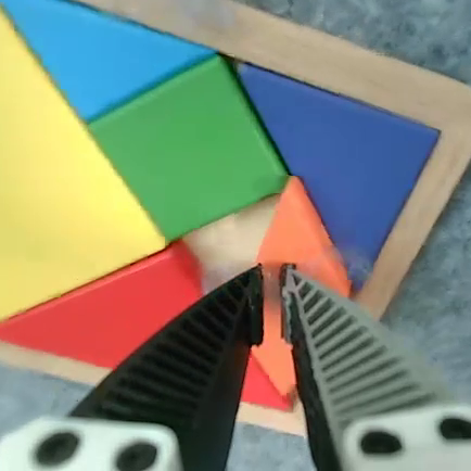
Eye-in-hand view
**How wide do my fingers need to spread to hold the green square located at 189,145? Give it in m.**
The green square located at 189,145: about 0.035 metres.

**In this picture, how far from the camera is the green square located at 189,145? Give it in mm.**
It's roughly 111 millimetres from the lens.

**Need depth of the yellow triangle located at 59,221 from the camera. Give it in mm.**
Around 121 millimetres.

